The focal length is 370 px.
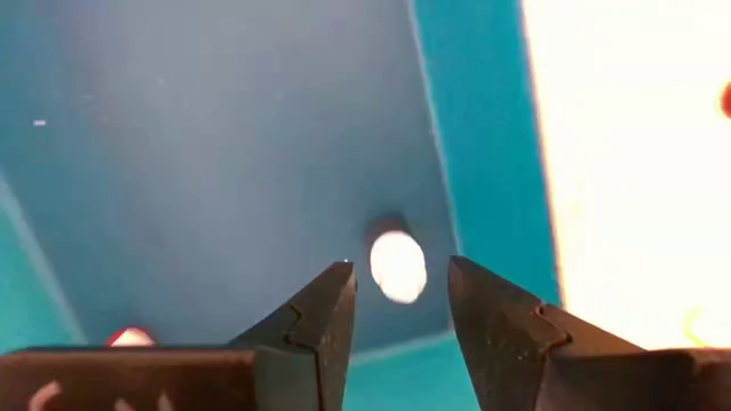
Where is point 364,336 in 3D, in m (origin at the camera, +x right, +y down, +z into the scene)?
(-0.001, 0.059, 0.166)

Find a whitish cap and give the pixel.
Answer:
(398,265)

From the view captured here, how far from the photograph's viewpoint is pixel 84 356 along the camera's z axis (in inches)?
1.35

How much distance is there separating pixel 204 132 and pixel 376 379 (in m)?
0.132

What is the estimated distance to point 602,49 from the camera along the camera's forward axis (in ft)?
0.460

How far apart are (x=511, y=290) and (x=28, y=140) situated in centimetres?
17.6

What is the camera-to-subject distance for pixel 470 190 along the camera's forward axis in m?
0.151

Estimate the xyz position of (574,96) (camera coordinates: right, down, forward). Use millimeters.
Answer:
(82, -43, 144)

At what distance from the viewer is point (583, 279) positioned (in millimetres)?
163

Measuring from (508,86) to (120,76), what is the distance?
146 mm

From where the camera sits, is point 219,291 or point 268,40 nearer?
point 268,40

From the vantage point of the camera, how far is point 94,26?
0.429 ft

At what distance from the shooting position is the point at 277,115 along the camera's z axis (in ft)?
0.463

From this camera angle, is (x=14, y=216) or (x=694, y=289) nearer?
(x=14, y=216)

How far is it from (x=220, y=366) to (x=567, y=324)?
0.058m

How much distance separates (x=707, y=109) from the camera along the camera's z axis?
14.7 centimetres

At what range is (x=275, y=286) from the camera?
158 millimetres
